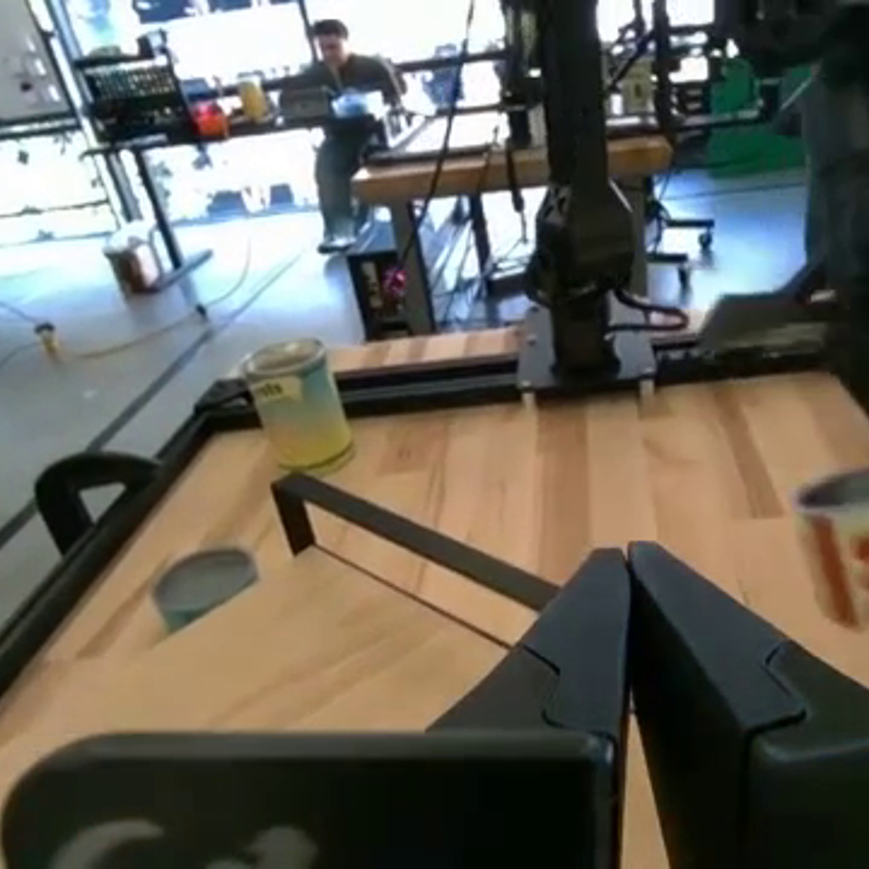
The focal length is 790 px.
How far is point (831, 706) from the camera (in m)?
0.06
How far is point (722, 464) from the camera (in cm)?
59.0
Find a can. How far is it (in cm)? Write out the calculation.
Pixel: (290, 385)
Edges: (261, 420), (337, 396)
Apparent span = √((337 - 261)² + (420 - 396)²) = 80 px
Actual span ≈ 6.3 cm
Depth = focal length · actual span / apparent span = 790 · 6.3 / 80 = 62.2 cm
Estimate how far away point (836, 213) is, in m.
0.36
